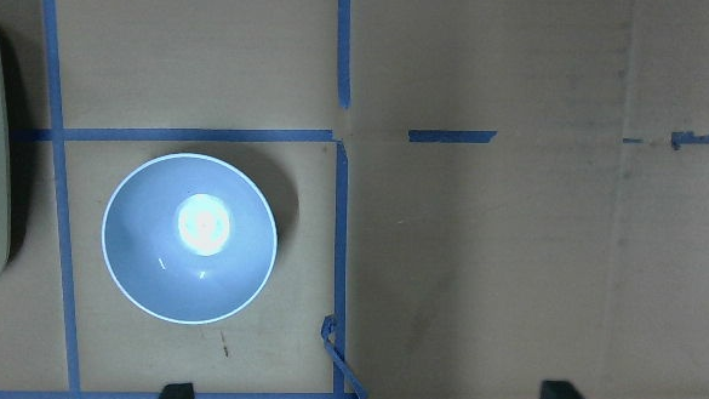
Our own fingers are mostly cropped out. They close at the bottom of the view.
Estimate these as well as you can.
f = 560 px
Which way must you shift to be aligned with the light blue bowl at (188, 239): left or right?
left
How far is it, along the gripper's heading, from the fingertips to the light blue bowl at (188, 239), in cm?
32.9
